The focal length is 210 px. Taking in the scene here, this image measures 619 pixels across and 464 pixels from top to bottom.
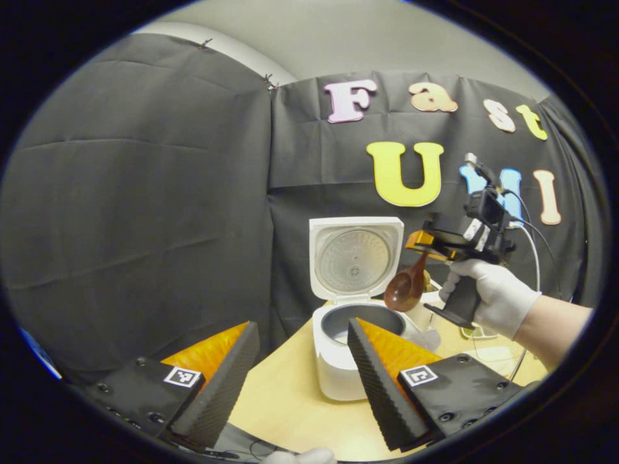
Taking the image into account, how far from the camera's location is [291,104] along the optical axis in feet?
3.46

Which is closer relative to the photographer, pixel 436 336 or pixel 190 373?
pixel 190 373

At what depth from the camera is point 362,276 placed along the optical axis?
601mm

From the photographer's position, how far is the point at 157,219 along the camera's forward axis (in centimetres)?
56.2

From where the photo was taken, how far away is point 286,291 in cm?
114.6

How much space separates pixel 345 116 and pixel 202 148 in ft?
2.51

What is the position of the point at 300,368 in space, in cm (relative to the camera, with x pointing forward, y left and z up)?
(44.5, 2.2, -42.6)

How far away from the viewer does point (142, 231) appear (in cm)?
50.9

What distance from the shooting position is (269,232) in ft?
3.52

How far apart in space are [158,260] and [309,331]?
598mm

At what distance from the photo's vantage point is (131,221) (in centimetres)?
46.8

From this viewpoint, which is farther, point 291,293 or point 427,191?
point 291,293

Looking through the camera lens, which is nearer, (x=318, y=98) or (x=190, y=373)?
(x=190, y=373)

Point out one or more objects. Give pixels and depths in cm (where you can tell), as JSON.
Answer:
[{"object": "brown wooden spoon", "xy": [406, 290]}, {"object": "white rice cooker", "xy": [340, 367], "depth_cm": 29.2}]

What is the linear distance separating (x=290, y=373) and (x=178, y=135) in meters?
0.99

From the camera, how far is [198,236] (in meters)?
0.71

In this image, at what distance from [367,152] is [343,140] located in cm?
14.8

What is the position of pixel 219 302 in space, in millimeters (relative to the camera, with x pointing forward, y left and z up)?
(770, 382, -342)
